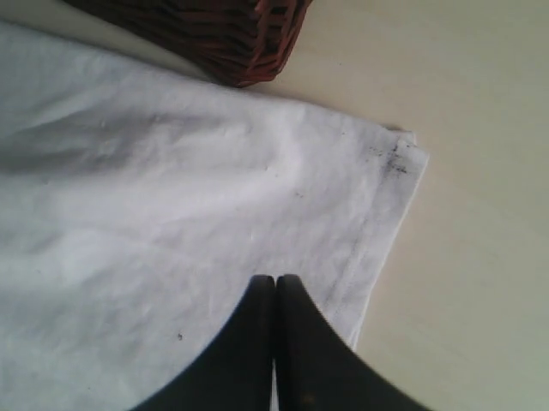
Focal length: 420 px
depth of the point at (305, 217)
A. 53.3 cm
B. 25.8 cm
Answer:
B
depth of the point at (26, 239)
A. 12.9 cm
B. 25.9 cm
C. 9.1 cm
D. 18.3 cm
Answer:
B
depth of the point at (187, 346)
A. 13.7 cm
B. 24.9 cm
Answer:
B
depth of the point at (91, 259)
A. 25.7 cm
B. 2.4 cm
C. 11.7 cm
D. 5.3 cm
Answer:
A
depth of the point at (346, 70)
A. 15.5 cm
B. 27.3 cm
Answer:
B
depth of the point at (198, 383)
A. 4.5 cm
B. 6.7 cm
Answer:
B
